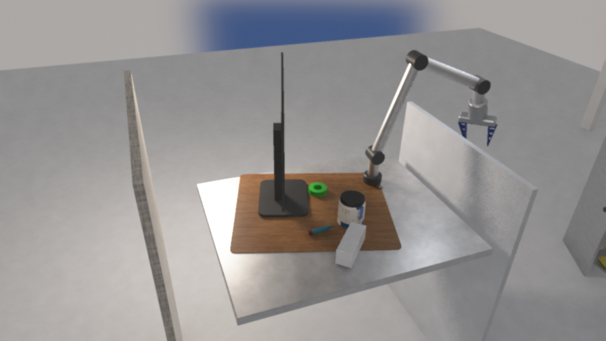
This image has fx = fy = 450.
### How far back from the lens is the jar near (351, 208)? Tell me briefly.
Roughly 1.38 m from the viewpoint.

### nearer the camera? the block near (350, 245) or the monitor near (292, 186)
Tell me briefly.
The block is closest.

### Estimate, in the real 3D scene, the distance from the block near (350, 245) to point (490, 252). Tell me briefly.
About 0.45 m.

